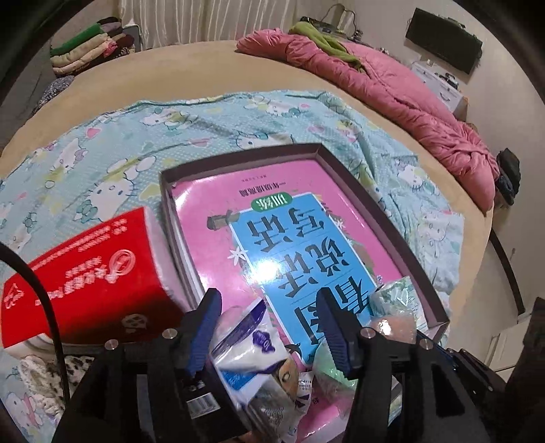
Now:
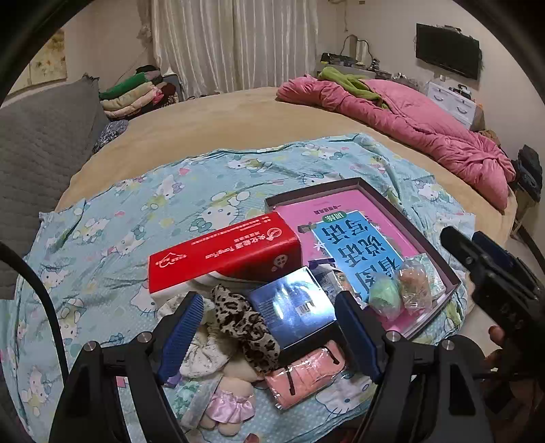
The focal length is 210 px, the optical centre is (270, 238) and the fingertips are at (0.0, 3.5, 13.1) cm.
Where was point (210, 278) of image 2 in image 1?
[41, 343]
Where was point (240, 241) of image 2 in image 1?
[72, 277]
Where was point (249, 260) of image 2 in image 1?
[74, 324]
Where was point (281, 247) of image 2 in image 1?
[124, 301]
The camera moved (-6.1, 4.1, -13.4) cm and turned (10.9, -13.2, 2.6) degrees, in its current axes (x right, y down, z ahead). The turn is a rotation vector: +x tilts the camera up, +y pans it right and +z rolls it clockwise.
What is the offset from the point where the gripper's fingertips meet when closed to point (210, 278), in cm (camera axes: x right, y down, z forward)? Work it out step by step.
In image 1: (41, 343)
Lens distortion: too large to triangulate
Depth by eye ≈ 20.5 cm
Right of the camera ≈ -6.1 cm
Down from the camera ≈ 4.1 cm
Offset = (right, down, depth) - fingertips = (-6.1, 4.1, 20.5) - (0.0, 3.5, 13.1) = (-6.1, 0.6, 7.4) cm
Between the fingers? no
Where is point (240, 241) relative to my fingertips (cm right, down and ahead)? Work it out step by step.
In image 1: (72, 277)
Lens distortion: too large to triangulate
Depth by eye ≈ 23.2 cm
Right of the camera = (x - centre x) * depth / focal length = (240 - 270) * 23.2 / 210 = -3.3 cm
Down from the camera = (y - centre y) * depth / focal length = (241 - 238) * 23.2 / 210 = 0.3 cm
Offset = (right, down, depth) - fingertips = (-3.3, 0.3, 23.2) - (0.0, 3.5, 13.1) = (-3.3, -3.2, 10.1) cm
Between the fingers? no
